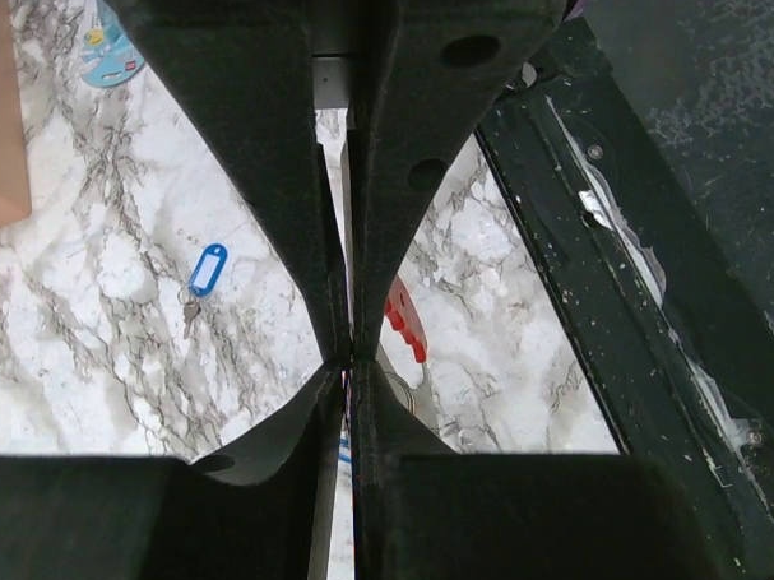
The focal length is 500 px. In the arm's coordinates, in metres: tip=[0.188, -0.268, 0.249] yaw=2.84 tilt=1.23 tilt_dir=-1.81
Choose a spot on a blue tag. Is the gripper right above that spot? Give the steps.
Blue tag: pixel (211, 263)
Going straight down, the gripper lands at: (349, 370)
Gap right in the picture ≈ -0.170 m
Gap up in the picture ≈ 0.151 m
Picture right, in the arm's axes = (cos(yaw), sin(yaw)) = (cos(2.84), sin(2.84)) = (-0.955, 0.297)
Picture up, in the arm's axes = (-sin(yaw), cos(yaw)) = (-0.297, -0.955)
Move = gap right × picture right + gap up × picture up = -0.170 × (-0.955, 0.297) + 0.151 × (-0.297, -0.955) = (0.118, -0.195) m
Target = tip + move = (0.188, -0.268) + (0.118, -0.195) = (0.306, -0.463) m
Length of the move = √(0.118² + (-0.195)²) = 0.228 m
Lined up (within 0.02 m)? 0.228 ≥ 0.02, so no
